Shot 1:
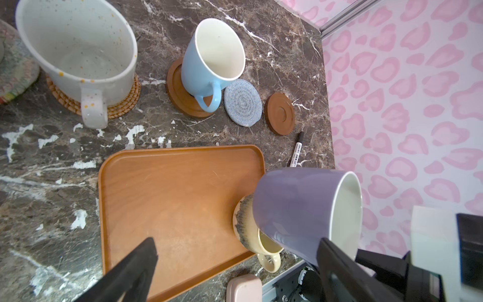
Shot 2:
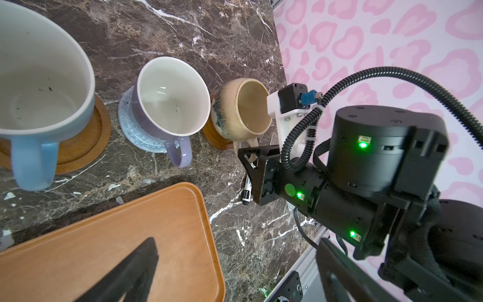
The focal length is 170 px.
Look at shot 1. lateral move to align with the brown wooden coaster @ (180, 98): 99 millimeters left
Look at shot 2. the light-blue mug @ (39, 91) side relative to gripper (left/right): left
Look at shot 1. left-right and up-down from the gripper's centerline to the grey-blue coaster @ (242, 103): 16 millimeters right, 2 millimeters up
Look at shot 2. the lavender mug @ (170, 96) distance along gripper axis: 216 millimeters
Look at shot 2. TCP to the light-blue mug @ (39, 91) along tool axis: 130 millimeters
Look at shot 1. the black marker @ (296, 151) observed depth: 476 millimeters
